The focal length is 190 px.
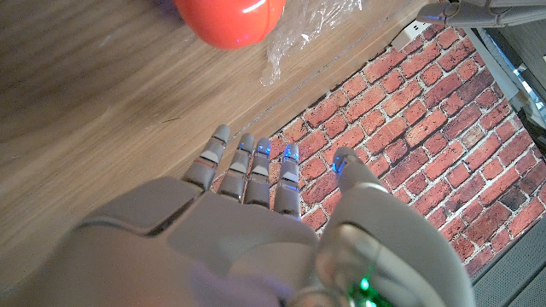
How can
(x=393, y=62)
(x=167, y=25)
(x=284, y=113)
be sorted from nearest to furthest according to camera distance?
1. (x=167, y=25)
2. (x=284, y=113)
3. (x=393, y=62)

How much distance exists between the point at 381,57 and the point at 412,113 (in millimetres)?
229

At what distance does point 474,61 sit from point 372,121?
1.603 feet

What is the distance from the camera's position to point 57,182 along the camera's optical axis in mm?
176

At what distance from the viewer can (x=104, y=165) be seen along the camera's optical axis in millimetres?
200

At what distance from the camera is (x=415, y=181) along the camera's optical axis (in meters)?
0.697

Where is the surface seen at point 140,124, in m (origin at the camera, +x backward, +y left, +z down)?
(-0.184, 0.132, -0.032)

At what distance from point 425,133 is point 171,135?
839 mm

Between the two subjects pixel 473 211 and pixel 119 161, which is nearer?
pixel 119 161

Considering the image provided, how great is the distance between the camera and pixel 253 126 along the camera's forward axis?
44.5 centimetres

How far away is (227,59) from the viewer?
190 mm

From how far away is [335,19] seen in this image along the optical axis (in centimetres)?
26.3

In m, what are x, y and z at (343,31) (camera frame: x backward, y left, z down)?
(-0.327, -0.115, -0.205)

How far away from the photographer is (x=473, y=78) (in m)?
0.745

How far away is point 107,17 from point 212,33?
5.9 centimetres

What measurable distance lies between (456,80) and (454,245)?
579 mm

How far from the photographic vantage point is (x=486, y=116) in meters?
0.738

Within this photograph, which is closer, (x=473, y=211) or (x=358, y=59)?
(x=358, y=59)

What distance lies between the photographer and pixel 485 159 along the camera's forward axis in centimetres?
72.4

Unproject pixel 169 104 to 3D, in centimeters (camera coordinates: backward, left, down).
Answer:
(-18.8, 10.6, -5.1)

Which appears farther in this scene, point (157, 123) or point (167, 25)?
point (157, 123)

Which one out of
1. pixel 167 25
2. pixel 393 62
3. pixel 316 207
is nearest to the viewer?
pixel 167 25

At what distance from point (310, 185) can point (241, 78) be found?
1.621ft
